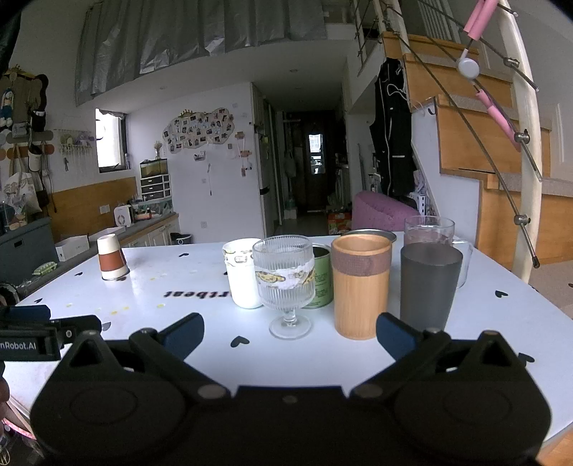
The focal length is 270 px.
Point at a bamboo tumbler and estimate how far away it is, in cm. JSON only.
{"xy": [360, 285], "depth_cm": 27.7}
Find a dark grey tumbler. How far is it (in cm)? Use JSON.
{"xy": [430, 283], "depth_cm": 24.2}
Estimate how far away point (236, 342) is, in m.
0.32
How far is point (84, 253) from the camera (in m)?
1.56
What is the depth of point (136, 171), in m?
2.82
